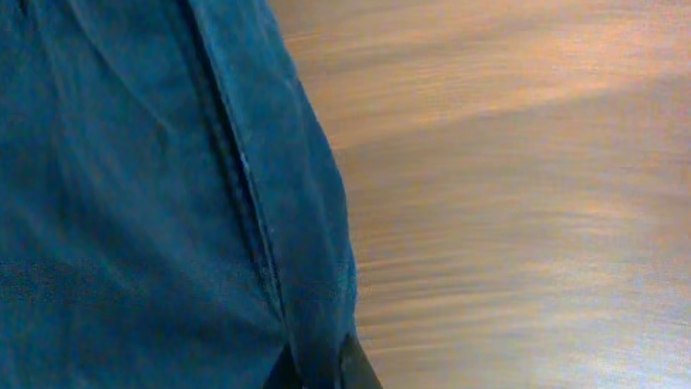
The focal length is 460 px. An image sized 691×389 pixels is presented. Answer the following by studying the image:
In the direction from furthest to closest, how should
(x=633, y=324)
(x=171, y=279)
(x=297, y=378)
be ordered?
(x=171, y=279) > (x=633, y=324) > (x=297, y=378)

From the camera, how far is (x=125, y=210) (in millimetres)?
243

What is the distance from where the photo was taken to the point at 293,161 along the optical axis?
0.779 feet

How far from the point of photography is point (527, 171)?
22.3cm

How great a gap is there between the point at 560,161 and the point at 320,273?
0.420 feet

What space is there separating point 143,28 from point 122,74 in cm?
2.8

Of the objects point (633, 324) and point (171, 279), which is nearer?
point (633, 324)

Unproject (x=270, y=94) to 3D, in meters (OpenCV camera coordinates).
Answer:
(-0.040, -0.053, 0.242)

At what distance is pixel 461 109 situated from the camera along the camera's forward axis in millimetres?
228

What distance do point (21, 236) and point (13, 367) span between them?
0.237 ft

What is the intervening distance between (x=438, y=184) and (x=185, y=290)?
14.1 centimetres

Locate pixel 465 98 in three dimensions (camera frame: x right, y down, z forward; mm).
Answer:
(59, -47, 228)

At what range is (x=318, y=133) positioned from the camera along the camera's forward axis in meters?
0.235

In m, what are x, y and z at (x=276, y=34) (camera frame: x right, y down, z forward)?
(-0.037, -0.084, 0.240)

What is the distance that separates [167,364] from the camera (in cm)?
23.8

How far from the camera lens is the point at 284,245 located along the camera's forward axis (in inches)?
9.16

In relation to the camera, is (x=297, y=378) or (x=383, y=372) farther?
(x=383, y=372)

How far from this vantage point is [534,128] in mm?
224

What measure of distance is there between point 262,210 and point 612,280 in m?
0.171

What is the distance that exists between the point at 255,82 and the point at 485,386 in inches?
7.52

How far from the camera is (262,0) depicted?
240 millimetres

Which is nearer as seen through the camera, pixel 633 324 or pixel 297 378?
pixel 297 378

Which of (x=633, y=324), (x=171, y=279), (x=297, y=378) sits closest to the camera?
(x=297, y=378)
